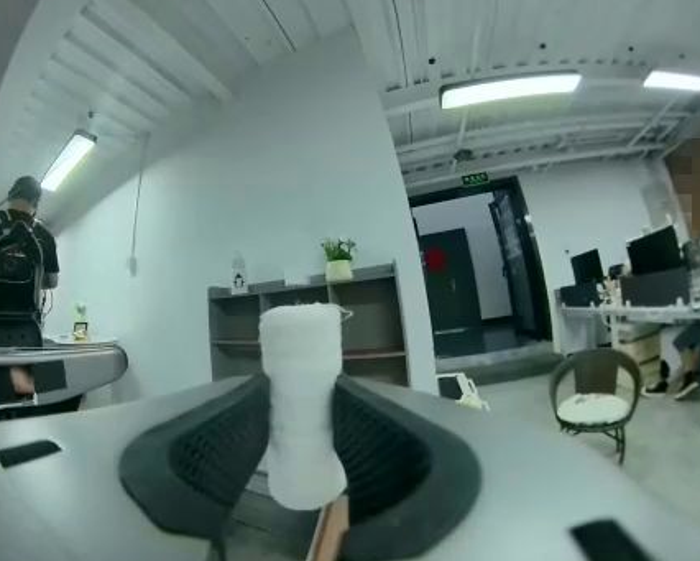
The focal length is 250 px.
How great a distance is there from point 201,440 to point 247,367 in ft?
3.965

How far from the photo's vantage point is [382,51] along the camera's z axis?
1.404 m

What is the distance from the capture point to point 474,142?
2.405m

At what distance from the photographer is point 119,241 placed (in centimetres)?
149.3

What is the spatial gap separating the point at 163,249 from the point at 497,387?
11.788ft

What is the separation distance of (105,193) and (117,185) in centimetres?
25.4

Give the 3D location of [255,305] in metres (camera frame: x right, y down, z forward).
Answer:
(-0.443, 0.123, 1.116)

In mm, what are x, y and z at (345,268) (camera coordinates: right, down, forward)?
(-14, -43, 927)

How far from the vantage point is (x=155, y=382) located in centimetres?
125.1

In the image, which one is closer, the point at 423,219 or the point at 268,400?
the point at 268,400

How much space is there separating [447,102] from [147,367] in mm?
2766

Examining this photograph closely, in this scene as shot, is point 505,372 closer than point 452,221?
Yes

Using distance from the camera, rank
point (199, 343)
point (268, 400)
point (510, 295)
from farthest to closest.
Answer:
point (510, 295) > point (199, 343) > point (268, 400)

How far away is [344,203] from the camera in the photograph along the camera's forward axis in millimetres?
1063

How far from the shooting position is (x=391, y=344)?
38.17 inches

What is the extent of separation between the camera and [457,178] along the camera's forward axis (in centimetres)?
319.6

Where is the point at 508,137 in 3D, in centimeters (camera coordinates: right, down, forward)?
(182.6, -151.8, 235.5)

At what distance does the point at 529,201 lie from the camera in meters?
3.208

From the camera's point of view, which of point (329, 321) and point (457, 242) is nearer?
point (329, 321)

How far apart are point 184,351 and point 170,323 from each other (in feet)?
0.695

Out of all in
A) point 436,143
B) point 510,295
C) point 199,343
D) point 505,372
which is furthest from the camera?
point 510,295

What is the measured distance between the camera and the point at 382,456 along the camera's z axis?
3.08 inches

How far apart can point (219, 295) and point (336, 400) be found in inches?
44.66
